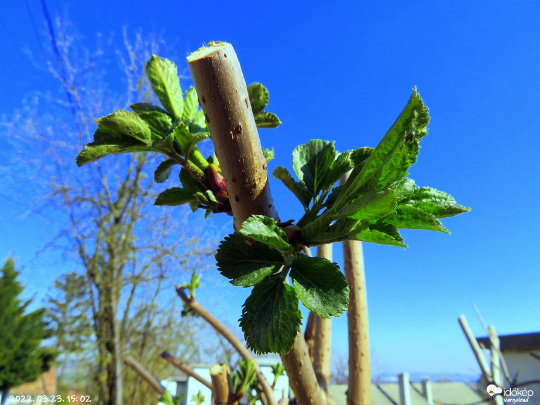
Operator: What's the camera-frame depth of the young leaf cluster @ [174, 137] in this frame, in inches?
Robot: Somewhere near 9.6 in.
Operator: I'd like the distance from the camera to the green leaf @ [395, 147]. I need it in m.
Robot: I'd estimate 0.175 m.
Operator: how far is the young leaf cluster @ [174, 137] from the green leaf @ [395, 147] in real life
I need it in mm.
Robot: Close to 123 mm.
